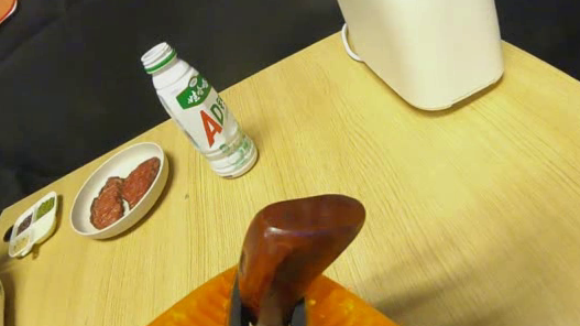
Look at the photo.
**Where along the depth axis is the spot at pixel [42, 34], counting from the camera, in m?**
The z-distance from the camera to the spot at pixel [42, 34] is 0.511 metres.

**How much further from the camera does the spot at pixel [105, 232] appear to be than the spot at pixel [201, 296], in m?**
How much farther the spot at pixel [105, 232] is than the spot at pixel [201, 296] from the camera: 0.315 metres.

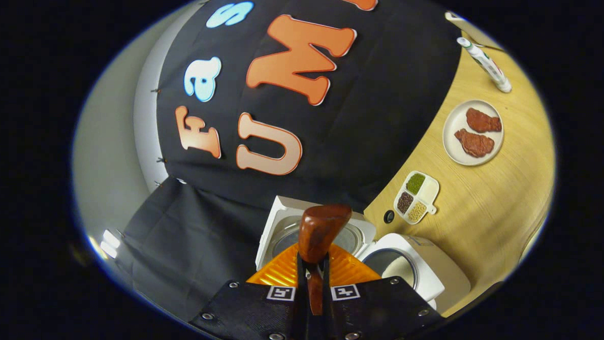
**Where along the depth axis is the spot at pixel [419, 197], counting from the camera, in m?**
The z-distance from the camera to the spot at pixel [419, 197] is 0.406 metres.

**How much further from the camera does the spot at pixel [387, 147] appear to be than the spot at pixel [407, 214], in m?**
How much farther the spot at pixel [387, 147] is than the spot at pixel [407, 214] from the camera: 0.137 metres.

